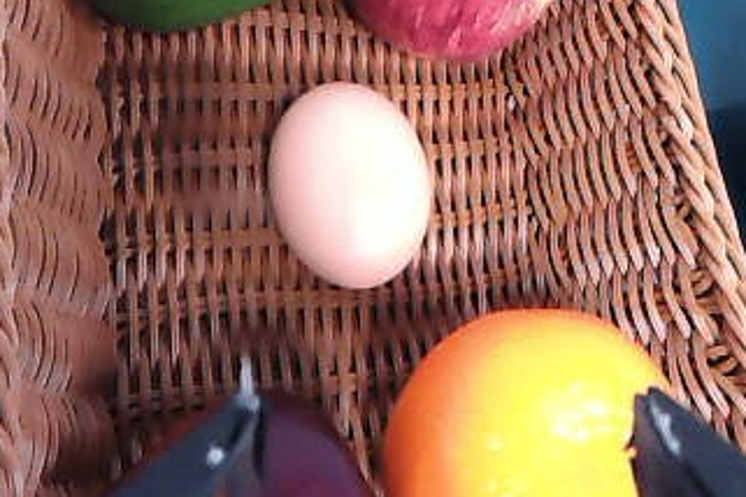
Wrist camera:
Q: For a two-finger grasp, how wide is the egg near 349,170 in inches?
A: 1.7
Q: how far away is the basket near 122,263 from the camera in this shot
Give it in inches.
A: 11.3
